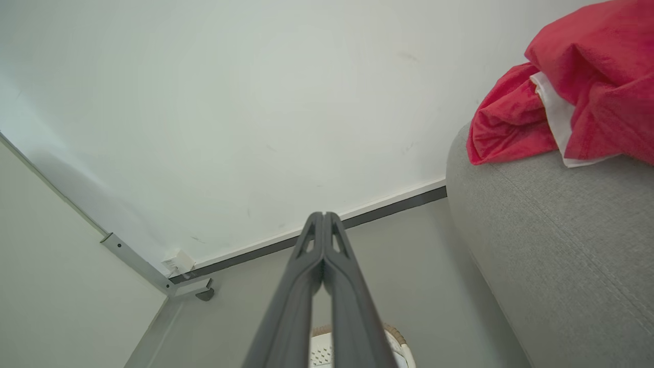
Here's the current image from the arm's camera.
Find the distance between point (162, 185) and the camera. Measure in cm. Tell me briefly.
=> 83.3 cm or so.
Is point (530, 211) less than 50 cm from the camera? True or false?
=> true
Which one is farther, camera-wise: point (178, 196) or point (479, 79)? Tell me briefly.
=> Point (178, 196) is further.
